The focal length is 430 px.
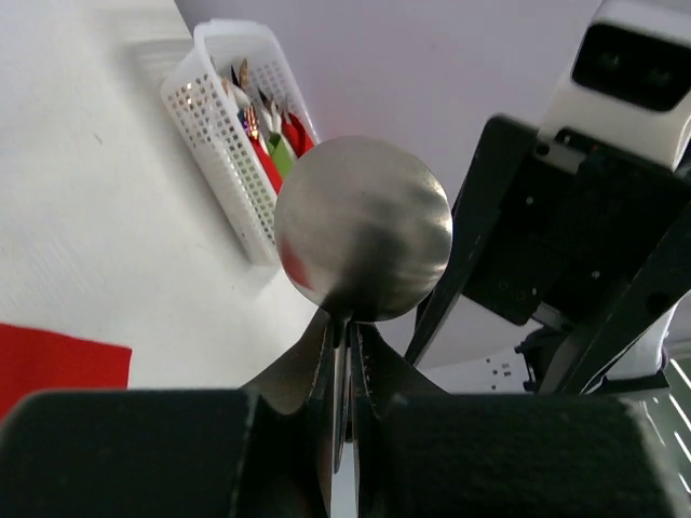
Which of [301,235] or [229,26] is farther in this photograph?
[229,26]

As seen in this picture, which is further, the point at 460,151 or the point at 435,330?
the point at 460,151

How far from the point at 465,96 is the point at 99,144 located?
1.749 ft

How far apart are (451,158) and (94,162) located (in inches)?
21.26

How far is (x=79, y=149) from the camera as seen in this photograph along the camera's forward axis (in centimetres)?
40.8

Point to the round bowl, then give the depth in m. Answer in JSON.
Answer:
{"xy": [363, 227], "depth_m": 0.108}

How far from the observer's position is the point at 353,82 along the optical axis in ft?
2.310

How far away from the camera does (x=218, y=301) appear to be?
21.37 inches

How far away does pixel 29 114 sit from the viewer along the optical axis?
1.216 feet

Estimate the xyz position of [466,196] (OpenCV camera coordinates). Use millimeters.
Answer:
(56, -33, 200)

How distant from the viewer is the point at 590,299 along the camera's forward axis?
0.216m

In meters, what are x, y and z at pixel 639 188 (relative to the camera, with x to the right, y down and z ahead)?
(0.125, -0.033, 0.180)

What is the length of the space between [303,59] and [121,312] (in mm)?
510

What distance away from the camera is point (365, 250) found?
111 millimetres

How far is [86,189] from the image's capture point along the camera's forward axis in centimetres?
40.3

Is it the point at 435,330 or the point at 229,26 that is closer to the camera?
the point at 435,330

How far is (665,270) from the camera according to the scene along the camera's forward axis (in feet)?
0.558

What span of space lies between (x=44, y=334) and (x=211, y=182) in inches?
11.93
